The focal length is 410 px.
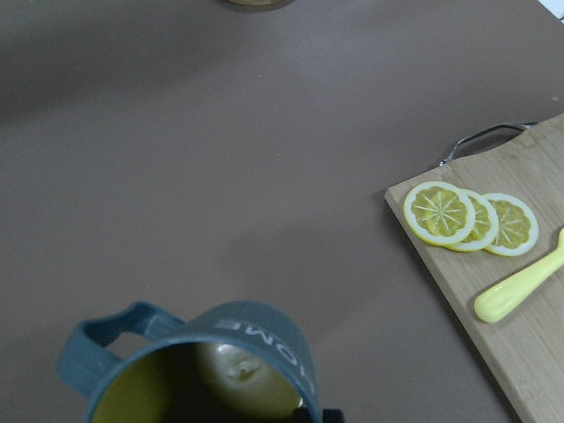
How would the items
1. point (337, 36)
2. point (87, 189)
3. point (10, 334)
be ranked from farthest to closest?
1. point (337, 36)
2. point (87, 189)
3. point (10, 334)

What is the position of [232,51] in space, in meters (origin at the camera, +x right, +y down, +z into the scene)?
(-0.057, -0.178, 0.456)

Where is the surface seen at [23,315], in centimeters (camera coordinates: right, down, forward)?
(-21.5, 8.7, 33.7)

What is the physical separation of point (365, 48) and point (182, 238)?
29.0 cm

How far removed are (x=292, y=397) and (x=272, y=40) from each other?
0.397m

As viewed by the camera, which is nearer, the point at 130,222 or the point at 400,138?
the point at 130,222

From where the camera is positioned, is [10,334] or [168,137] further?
[168,137]

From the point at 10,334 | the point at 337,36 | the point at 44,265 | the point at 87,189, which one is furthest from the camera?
the point at 337,36

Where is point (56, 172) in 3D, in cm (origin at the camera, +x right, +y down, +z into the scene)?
(-21.8, -3.7, 39.3)

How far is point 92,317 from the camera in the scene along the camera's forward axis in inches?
13.18

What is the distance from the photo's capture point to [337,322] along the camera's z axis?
33.3 cm

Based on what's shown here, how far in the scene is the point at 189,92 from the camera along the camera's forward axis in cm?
43.2

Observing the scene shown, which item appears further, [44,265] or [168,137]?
[168,137]

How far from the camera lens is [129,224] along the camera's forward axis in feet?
1.215

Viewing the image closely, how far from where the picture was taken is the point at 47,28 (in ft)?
1.553

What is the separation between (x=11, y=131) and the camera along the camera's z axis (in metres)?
0.412

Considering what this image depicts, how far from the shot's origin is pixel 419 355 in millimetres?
322

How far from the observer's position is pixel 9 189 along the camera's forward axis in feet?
1.263

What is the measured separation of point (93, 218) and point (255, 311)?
0.888ft

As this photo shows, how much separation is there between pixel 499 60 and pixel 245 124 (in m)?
0.289

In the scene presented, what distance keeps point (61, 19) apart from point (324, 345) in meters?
0.470

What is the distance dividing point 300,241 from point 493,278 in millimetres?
160

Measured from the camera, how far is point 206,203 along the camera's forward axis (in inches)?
14.90
